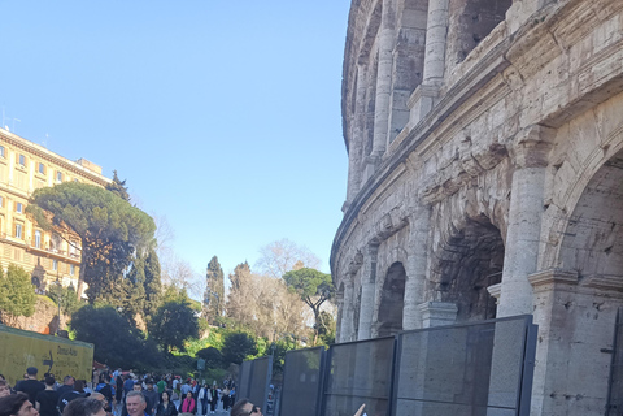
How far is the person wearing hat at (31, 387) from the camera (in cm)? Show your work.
Endpoints: (34, 367), (16, 391)
True size ≈ 30.3 cm
Apparent size = sqrt((34 - 16)^2 + (391 - 367)^2) = 30 px
Focal length ≈ 750 px
Distance = focal length * true size / apparent size = 750 * 30.3 / 30 = 757.5 cm
